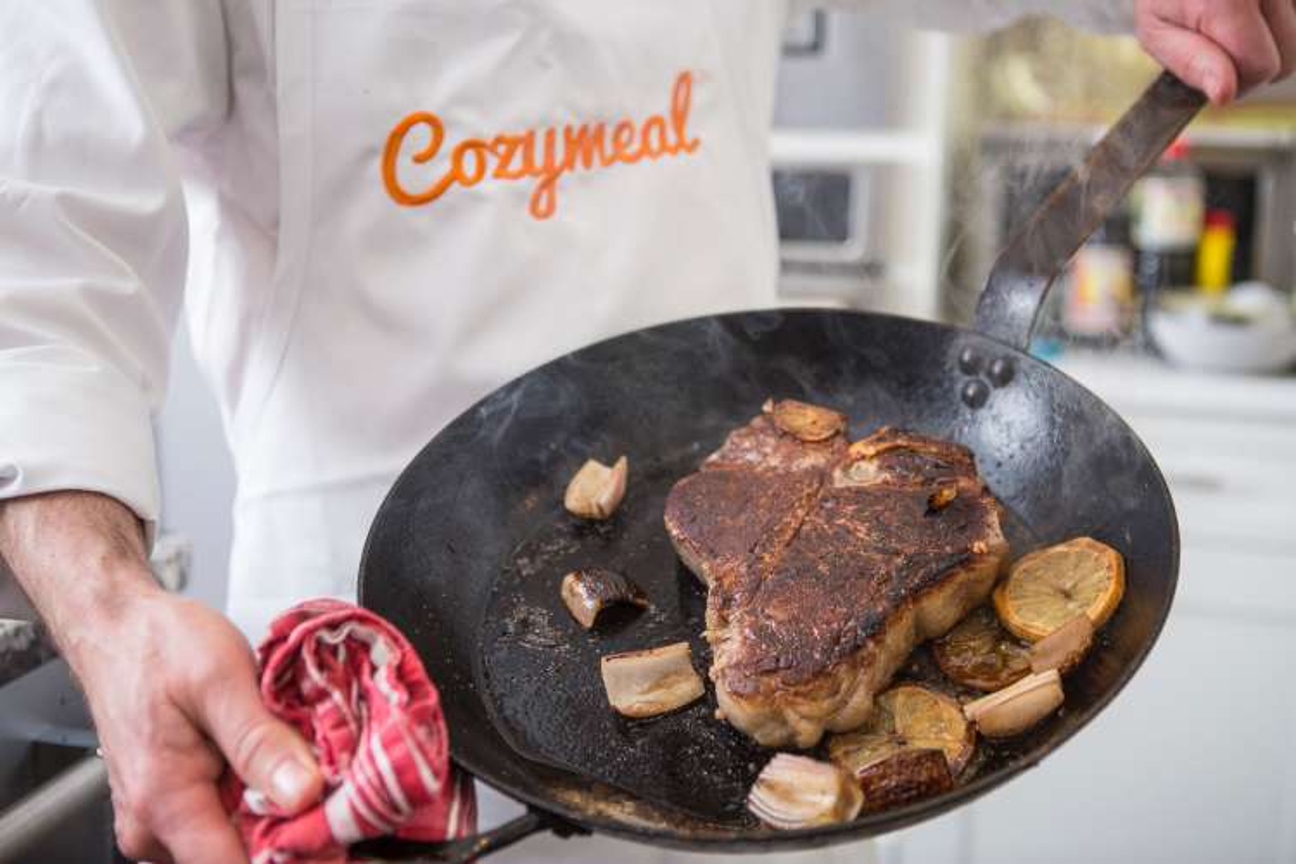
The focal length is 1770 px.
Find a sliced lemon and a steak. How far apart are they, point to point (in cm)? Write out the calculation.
Sliced lemon: at (906, 730), depth: about 71.8 cm
Steak: at (828, 565), depth: about 77.0 cm
Difference across the image: about 6.8 cm
Depth difference = 77.0 - 71.8 = 5.2 cm
Distance = sqrt(difference across the image^2 + depth difference^2) = sqrt(6.8^2 + 5.2^2) = 8.6 cm
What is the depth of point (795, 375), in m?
0.926
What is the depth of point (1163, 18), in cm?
93.8
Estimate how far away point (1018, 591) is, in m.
0.770
